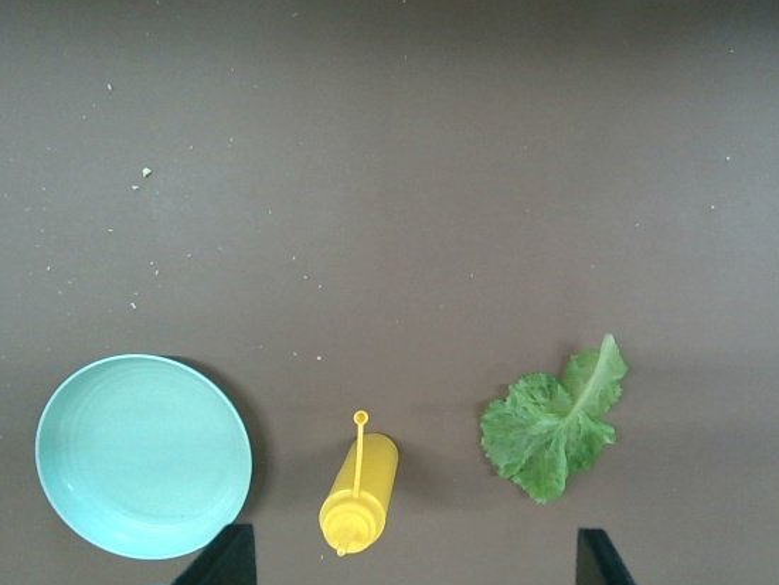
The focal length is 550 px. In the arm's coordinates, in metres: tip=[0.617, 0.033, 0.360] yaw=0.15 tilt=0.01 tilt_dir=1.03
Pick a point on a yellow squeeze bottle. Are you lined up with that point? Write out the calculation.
Yellow squeeze bottle: pixel (354, 509)
Spot straight below the gripper: (438, 363)
Gap right in the image ~ -0.058 m
Gap up in the image ~ -0.081 m
Image right, in the arm's axes = (cos(yaw), sin(yaw)) = (cos(0.15), sin(0.15)) = (0.989, 0.149)
Image up, in the arm's axes = (-sin(yaw), cos(yaw)) = (-0.149, 0.989)
Move = gap right * image right + gap up * image up = -0.058 * (0.989, 0.149) + (-0.081) * (-0.149, 0.989) = (-0.045, -0.089) m
Goal = tip + move = (0.617, 0.033) + (-0.045, -0.089) = (0.572, -0.056) m
Distance to move = sqrt((-0.045)**2 + (-0.089)**2) = 0.100 m
Lined up (within 0.02 m)? 0.100 >= 0.02, so no
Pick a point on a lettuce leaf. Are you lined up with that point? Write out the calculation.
Lettuce leaf: pixel (546, 434)
Spot straight below the gripper: (438, 363)
Gap right in the image ~ 0.101 m
Gap up in the image ~ -0.067 m
Image right, in the arm's axes = (cos(yaw), sin(yaw)) = (cos(0.15), sin(0.15)) = (0.989, 0.149)
Image up, in the arm's axes = (-sin(yaw), cos(yaw)) = (-0.149, 0.989)
Move = gap right * image right + gap up * image up = 0.101 * (0.989, 0.149) + (-0.067) * (-0.149, 0.989) = (0.110, -0.051) m
Goal = tip + move = (0.617, 0.033) + (0.110, -0.051) = (0.727, -0.018) m
Distance to move = sqrt(0.110**2 + (-0.051)**2) = 0.121 m
Lined up (within 0.02 m)? 0.121 >= 0.02, so no
